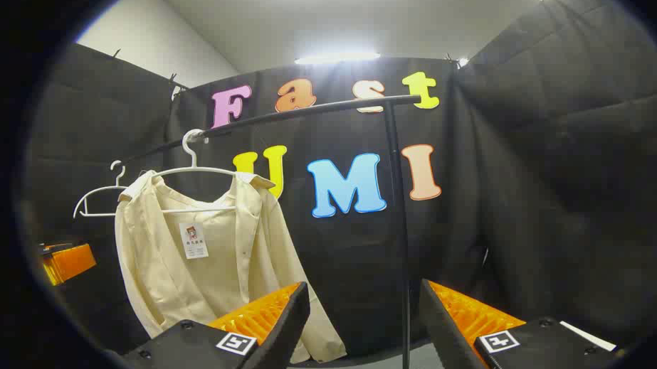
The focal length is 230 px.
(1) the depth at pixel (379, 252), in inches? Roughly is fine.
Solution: It's about 39 inches away.
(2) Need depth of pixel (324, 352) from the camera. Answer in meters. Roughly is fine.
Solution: It's roughly 0.49 meters from the lens.
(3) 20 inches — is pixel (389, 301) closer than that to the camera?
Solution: No
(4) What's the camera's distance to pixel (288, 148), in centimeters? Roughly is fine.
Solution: I'd say 109 centimeters.
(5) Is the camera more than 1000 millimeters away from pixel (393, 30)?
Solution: Yes
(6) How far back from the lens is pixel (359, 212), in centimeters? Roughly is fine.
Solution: About 102 centimeters from the camera.
